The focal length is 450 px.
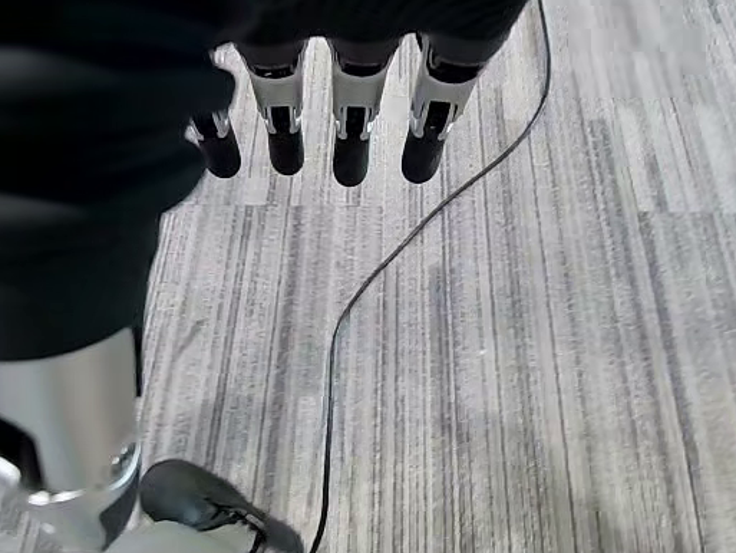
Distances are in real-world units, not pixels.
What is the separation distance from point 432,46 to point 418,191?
1.710ft

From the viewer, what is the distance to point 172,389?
0.500 metres

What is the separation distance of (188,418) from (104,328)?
18.67 inches

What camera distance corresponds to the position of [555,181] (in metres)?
0.622

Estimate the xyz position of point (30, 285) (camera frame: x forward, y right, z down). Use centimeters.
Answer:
(5.6, -4.5, 0.1)

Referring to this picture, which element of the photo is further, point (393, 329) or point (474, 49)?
point (393, 329)

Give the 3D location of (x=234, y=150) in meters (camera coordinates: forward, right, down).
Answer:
(0.168, -0.051, -0.048)

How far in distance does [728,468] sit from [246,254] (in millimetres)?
569

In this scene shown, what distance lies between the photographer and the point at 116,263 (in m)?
0.066

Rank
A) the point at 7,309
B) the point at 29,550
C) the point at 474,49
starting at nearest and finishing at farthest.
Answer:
1. the point at 7,309
2. the point at 474,49
3. the point at 29,550

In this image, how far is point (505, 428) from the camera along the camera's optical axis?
20.00 inches

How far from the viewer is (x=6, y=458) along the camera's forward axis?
2.96 inches

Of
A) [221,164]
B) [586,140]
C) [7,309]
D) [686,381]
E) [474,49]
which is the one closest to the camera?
[7,309]

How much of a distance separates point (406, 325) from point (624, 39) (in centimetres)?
53.5

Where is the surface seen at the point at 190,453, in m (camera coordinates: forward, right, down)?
(0.476, -0.193, 0.192)

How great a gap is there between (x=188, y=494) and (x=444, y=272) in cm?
37.4

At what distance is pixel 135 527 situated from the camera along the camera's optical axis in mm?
444

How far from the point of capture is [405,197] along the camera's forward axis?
23.97 inches

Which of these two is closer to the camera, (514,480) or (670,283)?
(514,480)

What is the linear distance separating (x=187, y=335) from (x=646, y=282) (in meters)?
0.543

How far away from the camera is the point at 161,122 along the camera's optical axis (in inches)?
2.40

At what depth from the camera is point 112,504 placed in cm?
9.7

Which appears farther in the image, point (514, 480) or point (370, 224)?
point (370, 224)
